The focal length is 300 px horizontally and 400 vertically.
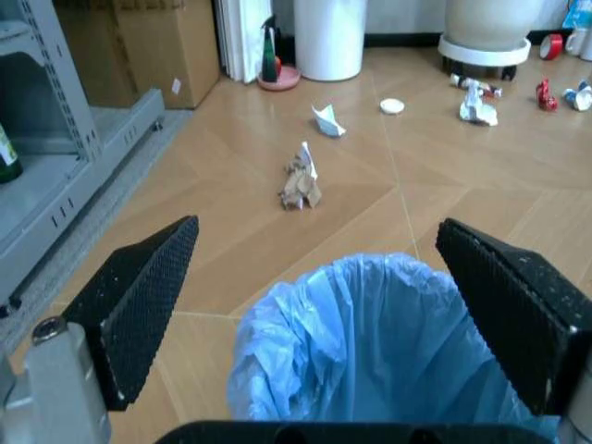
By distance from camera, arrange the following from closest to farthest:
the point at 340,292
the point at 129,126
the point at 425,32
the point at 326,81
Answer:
the point at 340,292 < the point at 129,126 < the point at 326,81 < the point at 425,32

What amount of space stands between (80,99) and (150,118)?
0.336 m

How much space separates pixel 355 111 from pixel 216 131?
0.566m

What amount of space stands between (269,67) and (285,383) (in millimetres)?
1327

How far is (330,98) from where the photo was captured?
1346 millimetres

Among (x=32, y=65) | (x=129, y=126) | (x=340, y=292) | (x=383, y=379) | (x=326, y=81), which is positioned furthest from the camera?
(x=326, y=81)

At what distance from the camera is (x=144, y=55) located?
123.6 centimetres

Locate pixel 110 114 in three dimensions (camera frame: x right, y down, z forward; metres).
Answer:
(-0.819, -0.366, 1.336)

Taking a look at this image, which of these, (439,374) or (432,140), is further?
(432,140)

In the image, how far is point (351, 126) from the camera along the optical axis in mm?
1153

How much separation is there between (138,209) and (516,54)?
1598 millimetres

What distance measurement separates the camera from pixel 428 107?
1.235 meters

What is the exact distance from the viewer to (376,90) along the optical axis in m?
1.380

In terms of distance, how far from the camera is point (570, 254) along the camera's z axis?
2.250 feet

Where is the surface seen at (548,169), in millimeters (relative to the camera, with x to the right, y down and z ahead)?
(772, -122, 910)

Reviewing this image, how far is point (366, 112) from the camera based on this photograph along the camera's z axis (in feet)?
4.043

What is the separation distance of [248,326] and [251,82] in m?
1.382

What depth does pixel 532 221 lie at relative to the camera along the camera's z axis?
76.4cm

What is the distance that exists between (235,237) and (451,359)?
0.559 metres

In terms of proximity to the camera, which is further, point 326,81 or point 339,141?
point 326,81

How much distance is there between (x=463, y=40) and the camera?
4.612 feet

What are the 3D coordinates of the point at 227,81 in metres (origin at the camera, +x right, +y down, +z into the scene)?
(-0.342, -0.543, 1.537)

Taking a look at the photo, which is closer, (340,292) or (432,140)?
(340,292)
